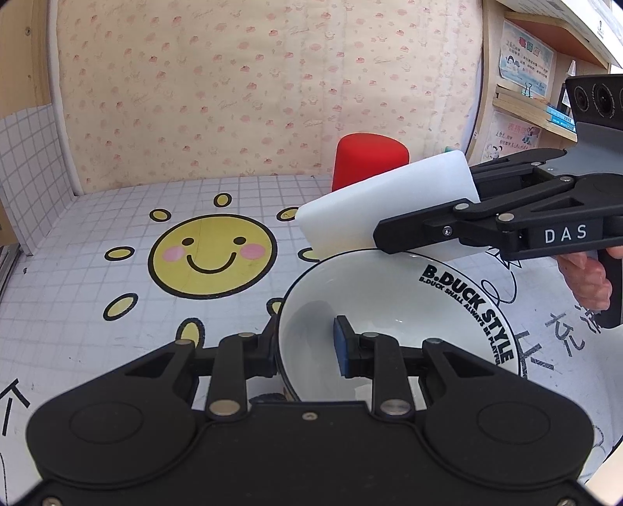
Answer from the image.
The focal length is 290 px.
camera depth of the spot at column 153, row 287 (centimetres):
20.9
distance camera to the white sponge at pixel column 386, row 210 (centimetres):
14.8
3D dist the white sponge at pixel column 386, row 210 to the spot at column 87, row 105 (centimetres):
37.9
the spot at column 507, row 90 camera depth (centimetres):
29.5
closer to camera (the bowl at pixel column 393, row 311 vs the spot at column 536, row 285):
bowl at pixel column 393, row 311
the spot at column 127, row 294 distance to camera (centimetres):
19.9
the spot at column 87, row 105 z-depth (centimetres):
24.9
